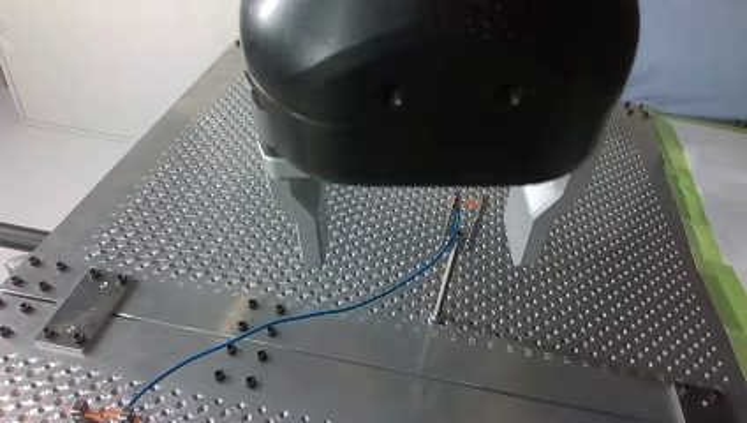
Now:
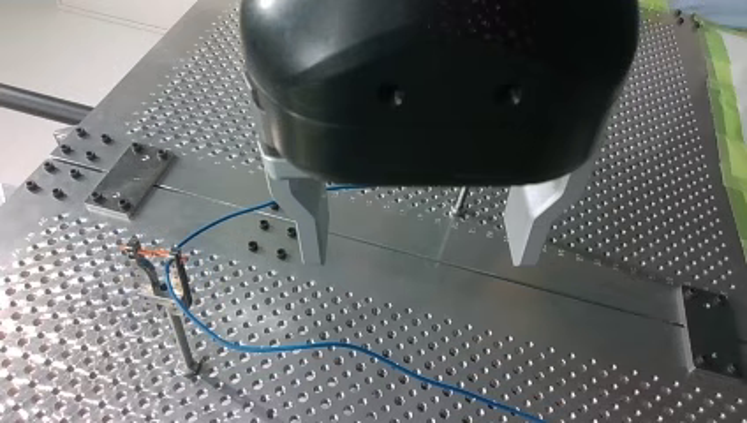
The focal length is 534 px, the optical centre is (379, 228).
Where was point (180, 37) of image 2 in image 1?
[143, 155]
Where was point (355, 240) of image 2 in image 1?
[330, 359]
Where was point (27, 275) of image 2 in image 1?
out of view
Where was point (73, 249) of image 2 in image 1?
[18, 395]
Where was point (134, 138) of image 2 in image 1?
[92, 263]
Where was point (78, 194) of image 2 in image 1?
[28, 331]
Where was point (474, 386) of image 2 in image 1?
out of view
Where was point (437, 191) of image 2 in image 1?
[414, 297]
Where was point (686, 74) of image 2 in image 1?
[643, 162]
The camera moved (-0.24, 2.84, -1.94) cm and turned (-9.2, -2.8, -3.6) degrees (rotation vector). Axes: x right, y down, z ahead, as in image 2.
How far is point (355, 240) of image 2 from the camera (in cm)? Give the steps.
In image 1: (330, 359)
Lens distortion: small
Without the rotation = (330, 359) rotated by (9.2, 2.8, 3.6) degrees = (352, 268)
Disparity in y = 268 - 240 = 28 px
Pixels from centre = 268 - 228 = 40 px
Depth = (focal length × move down - pixels from centre × move ahead) / disparity = (534 × 2.84 - 40 × (-1.94)) / 28 = (1516.56 - (-77.6)) / 28 = 1594.16 / 28 = 56.9 cm
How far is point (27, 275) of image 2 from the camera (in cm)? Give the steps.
In image 1: out of view, so can't triangulate
Estimated depth ≈ 49.7 cm
